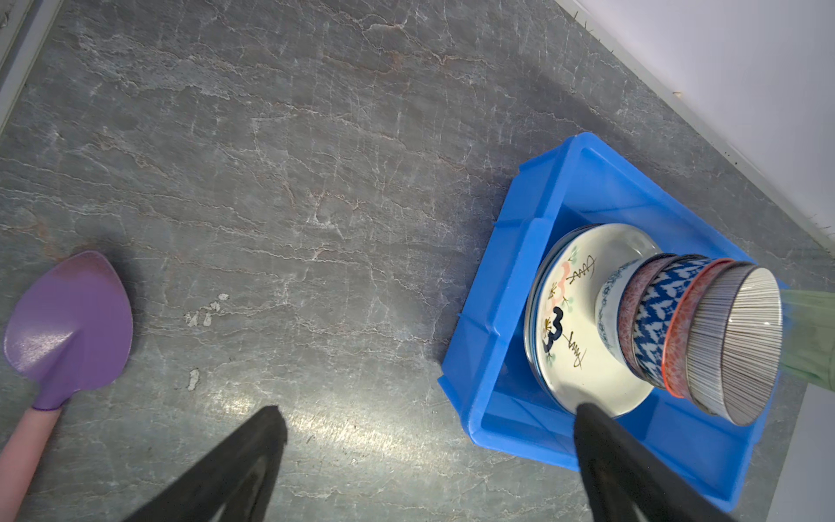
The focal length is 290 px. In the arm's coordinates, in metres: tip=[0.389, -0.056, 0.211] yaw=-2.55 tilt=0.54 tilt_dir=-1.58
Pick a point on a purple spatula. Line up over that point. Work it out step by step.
Purple spatula: pixel (79, 296)
Going straight down, the gripper lands at: (353, 307)
Gap right in the picture ≈ -0.196 m
Gap up in the picture ≈ 0.021 m
Picture right, in the arm's axes = (cos(yaw), sin(yaw)) = (cos(-2.55), sin(-2.55)) = (-0.830, -0.558)
Picture up, in the arm's axes = (-sin(yaw), cos(yaw)) = (0.558, -0.830)
Move = gap right × picture right + gap up × picture up = -0.196 × (-0.830, -0.558) + 0.021 × (0.558, -0.830) = (0.174, 0.092) m
Goal = tip + move = (0.389, -0.056) + (0.174, 0.092) = (0.563, 0.036) m
Length of the move = √(0.174² + 0.092²) = 0.197 m
Lined up to begin with (within 0.02 m)? 0.197 ≥ 0.02, so no
